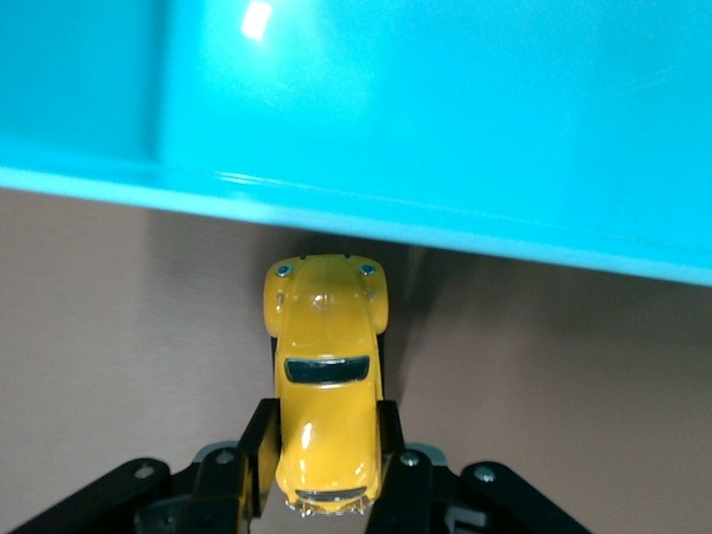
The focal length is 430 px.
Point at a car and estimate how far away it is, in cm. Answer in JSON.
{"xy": [325, 367], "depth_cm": 15.0}
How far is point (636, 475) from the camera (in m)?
0.231
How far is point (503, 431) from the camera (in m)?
0.218
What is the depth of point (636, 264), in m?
0.160
